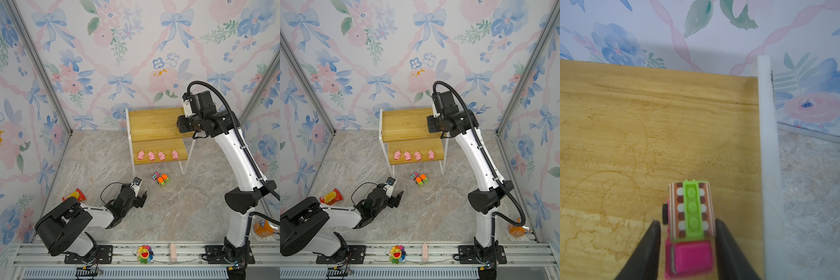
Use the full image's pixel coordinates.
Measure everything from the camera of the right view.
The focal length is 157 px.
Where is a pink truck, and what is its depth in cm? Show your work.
Position in the image: (690, 257)
Edges: (668, 230), (714, 228)
Size in pixels = sqrt((714 - 668)^2 + (230 - 228)^2) = 46 px
Physical size: about 2.6 cm
Depth = focal length * physical size / size in pixels = 157 * 2.6 / 46 = 8.9 cm
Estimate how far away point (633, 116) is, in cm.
14.9
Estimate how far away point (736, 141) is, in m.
0.14
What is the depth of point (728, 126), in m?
0.14
